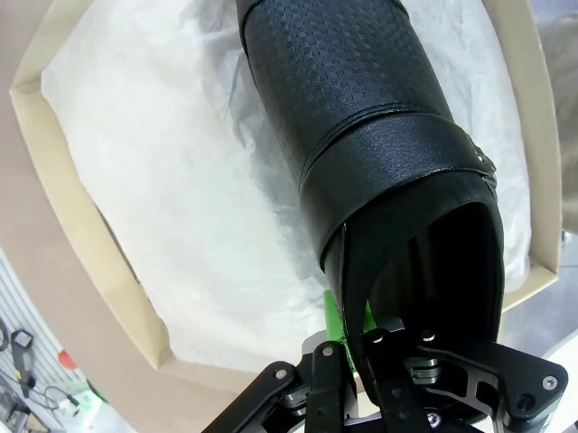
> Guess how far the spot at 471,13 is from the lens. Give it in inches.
6.6 inches
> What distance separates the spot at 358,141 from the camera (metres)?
0.093 metres
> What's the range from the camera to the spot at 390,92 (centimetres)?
9.5 centimetres
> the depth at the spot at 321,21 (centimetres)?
9.9 centimetres
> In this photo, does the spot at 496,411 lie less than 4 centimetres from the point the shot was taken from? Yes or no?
no
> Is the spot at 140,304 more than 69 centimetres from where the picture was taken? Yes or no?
no
